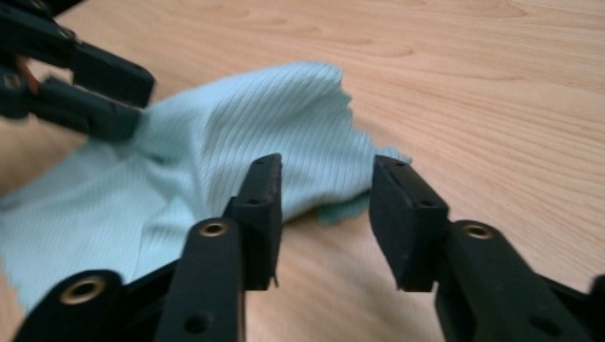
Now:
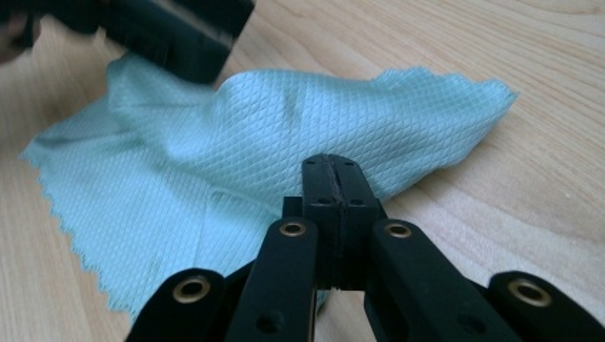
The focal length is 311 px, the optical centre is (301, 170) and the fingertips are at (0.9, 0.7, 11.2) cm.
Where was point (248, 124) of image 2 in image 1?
[167, 169]
